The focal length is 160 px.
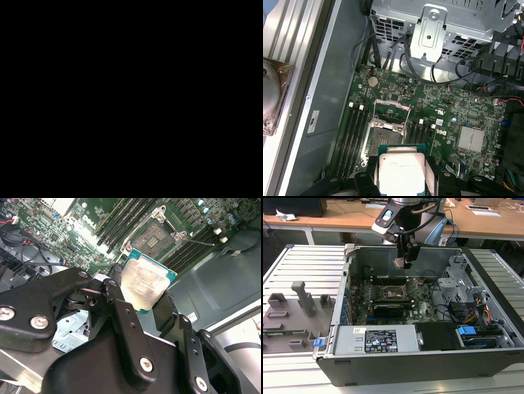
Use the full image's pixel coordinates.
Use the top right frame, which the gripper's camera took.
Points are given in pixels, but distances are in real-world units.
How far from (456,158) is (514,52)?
189 mm

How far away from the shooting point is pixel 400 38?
0.31 m

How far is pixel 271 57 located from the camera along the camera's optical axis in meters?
0.36

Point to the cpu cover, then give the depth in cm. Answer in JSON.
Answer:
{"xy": [393, 103], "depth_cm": 31.9}

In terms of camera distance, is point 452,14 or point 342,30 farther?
point 452,14

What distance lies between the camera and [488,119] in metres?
0.31

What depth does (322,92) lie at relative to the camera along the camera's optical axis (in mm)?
200

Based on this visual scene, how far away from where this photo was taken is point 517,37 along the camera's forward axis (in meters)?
0.24

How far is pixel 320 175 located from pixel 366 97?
167mm

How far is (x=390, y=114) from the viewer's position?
0.32 m

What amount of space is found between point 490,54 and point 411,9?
0.14 metres

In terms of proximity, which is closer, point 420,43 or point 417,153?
point 417,153

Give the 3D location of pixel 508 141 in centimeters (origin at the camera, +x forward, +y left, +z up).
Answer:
(29.0, -21.0, -7.5)

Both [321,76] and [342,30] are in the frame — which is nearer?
[321,76]

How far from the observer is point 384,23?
27.2 centimetres

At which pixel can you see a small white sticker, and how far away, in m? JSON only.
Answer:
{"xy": [312, 118], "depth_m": 0.206}

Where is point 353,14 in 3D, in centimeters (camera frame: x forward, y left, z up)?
(24.1, 5.8, 12.8)

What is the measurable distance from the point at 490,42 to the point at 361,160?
0.30m

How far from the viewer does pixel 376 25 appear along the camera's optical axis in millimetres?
286
